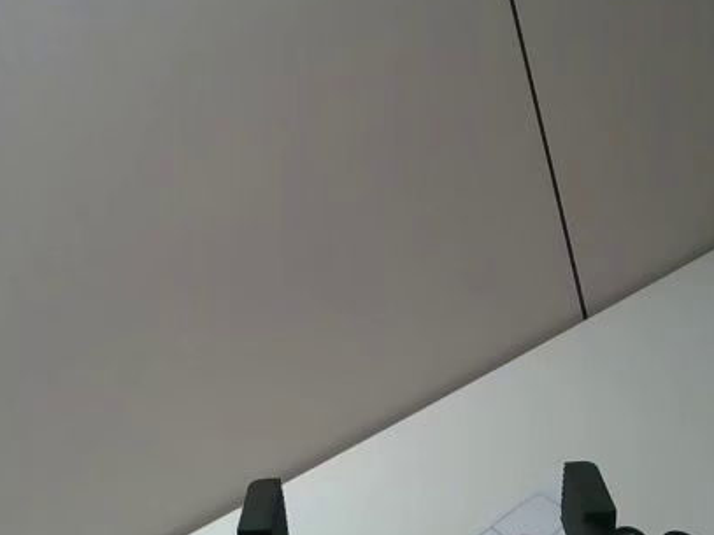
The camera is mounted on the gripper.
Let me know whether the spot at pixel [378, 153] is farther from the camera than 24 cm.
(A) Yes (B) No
A
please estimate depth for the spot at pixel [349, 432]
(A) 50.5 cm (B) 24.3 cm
A
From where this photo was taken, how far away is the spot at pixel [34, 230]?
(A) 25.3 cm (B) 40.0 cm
B
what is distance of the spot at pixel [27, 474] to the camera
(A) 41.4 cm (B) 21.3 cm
A
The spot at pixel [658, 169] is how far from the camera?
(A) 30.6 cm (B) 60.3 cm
B
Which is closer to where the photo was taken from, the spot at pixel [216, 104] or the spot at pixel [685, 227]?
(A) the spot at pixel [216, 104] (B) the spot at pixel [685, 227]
A
